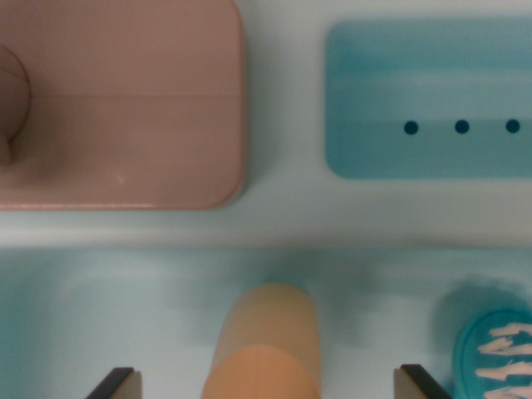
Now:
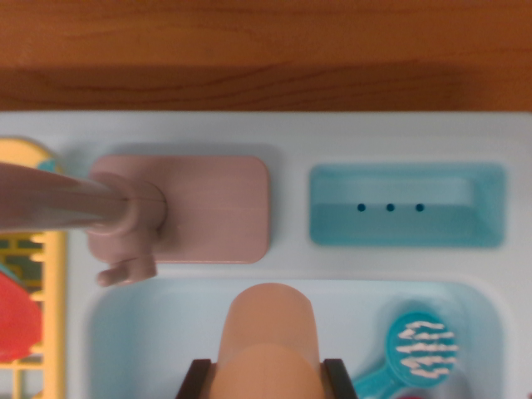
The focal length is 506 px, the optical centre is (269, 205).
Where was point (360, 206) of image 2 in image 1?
[409, 126]
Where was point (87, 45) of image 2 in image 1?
out of view
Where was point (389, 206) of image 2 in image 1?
[460, 125]
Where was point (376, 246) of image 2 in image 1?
[458, 178]
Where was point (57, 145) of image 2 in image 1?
out of view
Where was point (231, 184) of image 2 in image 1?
[164, 42]
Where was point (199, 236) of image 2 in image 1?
[98, 153]
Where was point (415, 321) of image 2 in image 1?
[508, 323]
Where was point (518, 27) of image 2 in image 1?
out of view
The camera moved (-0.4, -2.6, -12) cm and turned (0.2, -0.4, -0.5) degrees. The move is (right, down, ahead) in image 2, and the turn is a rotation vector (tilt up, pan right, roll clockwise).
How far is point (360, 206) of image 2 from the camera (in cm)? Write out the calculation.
Same point in image 1: (409, 126)
Lens distortion: small
Without the rotation = (409, 126) rotated by (-0.2, 0.4, 0.5) degrees = (413, 129)
Shift in y = 129 - 206 = -77 px
Pixels from centre = 129 - 205 = -76 px
Depth = (focal length * move down - pixels from centre * move ahead) / shift = (506 * (-2.6) - (-76) * (-12)) / (-77) = (-1315.6 - 912) / (-77) = -2227.6 / (-77) = 28.9 cm
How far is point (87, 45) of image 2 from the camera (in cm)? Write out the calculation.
Same point in image 1: out of view, so can't triangulate
Depth by eye ≈ 35.4 cm
